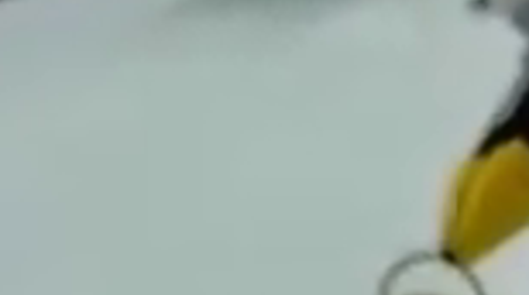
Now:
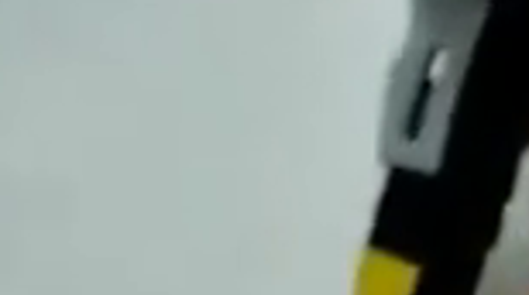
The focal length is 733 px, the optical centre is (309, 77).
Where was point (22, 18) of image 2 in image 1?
[306, 63]
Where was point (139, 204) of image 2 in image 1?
[355, 183]
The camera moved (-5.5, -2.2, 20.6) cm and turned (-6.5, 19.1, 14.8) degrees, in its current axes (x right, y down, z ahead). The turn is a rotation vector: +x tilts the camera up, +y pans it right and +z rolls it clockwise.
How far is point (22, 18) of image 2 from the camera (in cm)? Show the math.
Match in image 1: (306, 63)
Lens distortion: too large to triangulate
Depth ~ 47.0 cm
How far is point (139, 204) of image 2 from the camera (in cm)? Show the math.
Match in image 1: (355, 183)
Lens distortion: small
Without the rotation = (355, 183) rotated by (6.5, -19.1, -14.8) degrees = (125, 118)
Disparity in y = 118 - 204 = -86 px
Pixels from centre = 118 - 77 = 41 px
Depth = (focal length * move down - pixels from centre * move ahead) / disparity = (733 * (-2.2) - 41 * 20.6) / (-86) = (-1612.6 - 844.6) / (-86) = -2457.2 / (-86) = 28.6 cm
